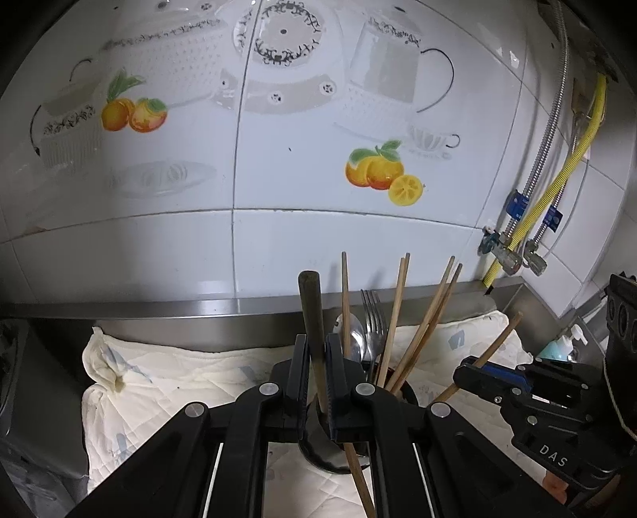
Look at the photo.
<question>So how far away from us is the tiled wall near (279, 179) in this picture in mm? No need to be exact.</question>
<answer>204</answer>
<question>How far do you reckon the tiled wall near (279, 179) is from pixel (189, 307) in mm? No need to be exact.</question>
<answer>170</answer>
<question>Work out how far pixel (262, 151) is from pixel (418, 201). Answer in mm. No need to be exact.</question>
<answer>182</answer>
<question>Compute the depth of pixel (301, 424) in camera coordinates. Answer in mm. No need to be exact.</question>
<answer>72</answer>
